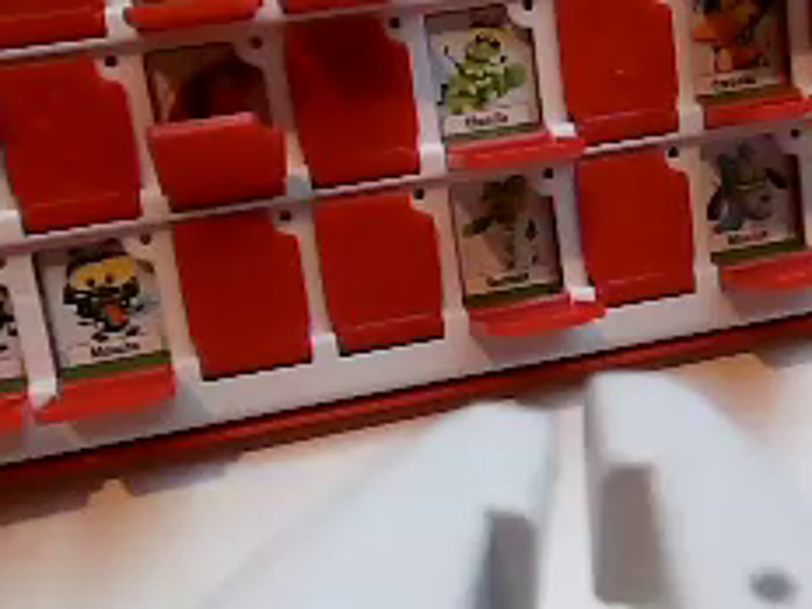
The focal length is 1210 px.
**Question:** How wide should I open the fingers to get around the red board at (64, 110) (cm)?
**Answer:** 2.7 cm

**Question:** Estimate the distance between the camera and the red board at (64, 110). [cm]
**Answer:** 25.8 cm

